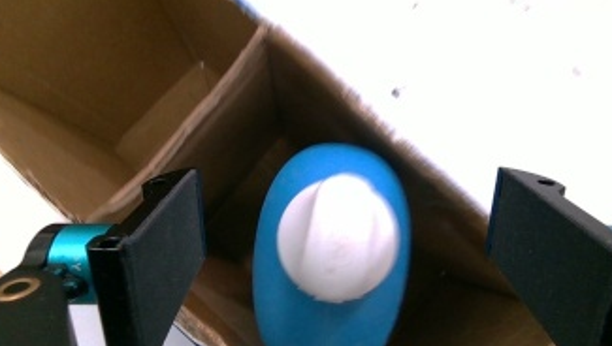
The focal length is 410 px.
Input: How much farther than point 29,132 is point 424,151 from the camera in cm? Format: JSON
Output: {"value_cm": 13.1}
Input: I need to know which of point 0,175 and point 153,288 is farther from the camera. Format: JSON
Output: {"value": "point 0,175"}
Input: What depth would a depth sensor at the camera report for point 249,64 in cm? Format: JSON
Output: {"value_cm": 15.8}
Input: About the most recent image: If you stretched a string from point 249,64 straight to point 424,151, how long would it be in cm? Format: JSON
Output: {"value_cm": 19.0}
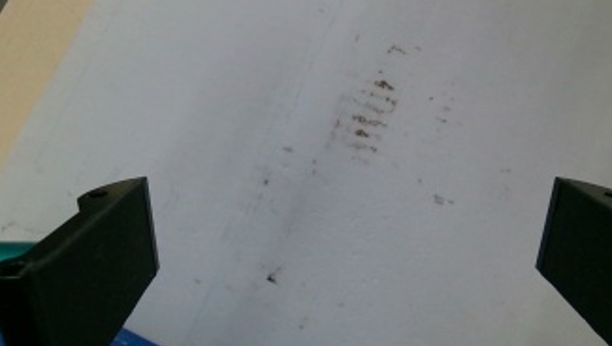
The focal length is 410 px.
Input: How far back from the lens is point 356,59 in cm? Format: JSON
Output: {"value_cm": 34.4}
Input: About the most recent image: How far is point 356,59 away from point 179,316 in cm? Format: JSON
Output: {"value_cm": 25.1}
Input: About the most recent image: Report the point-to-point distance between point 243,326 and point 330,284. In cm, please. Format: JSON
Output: {"value_cm": 7.3}
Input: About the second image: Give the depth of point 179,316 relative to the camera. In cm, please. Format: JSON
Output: {"value_cm": 31.2}
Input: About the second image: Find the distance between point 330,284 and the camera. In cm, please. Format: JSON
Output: {"value_cm": 31.2}
